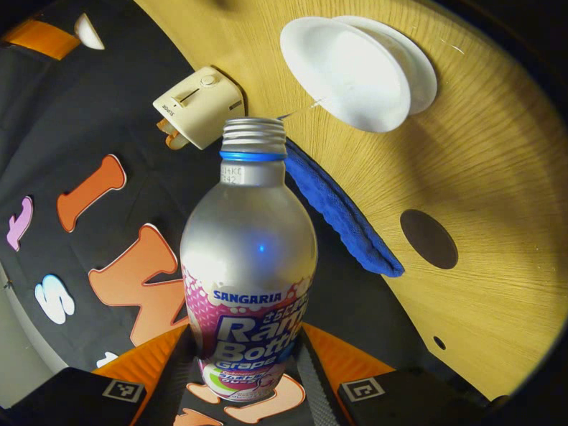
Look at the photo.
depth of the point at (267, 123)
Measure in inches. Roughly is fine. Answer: The camera is 3 inches from the point at (267, 123).
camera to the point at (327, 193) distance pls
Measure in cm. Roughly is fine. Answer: Roughly 37 centimetres.
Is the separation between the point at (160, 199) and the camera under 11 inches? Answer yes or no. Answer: No
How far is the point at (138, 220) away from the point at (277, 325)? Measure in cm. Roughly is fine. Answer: 56 centimetres
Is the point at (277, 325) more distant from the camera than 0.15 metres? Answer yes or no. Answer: No
